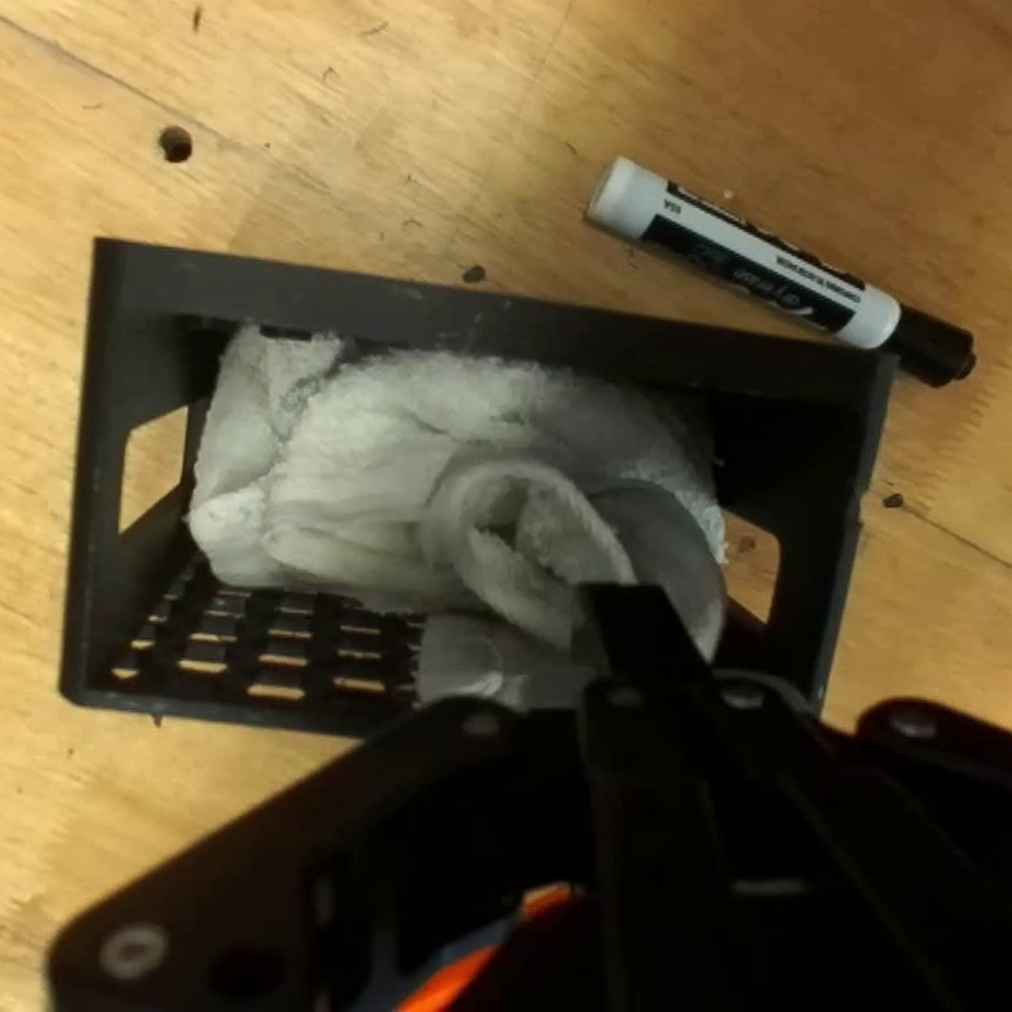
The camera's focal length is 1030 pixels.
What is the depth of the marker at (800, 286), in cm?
29.5
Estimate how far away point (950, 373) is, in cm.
29.5
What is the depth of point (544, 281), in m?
0.298
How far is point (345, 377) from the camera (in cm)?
20.5
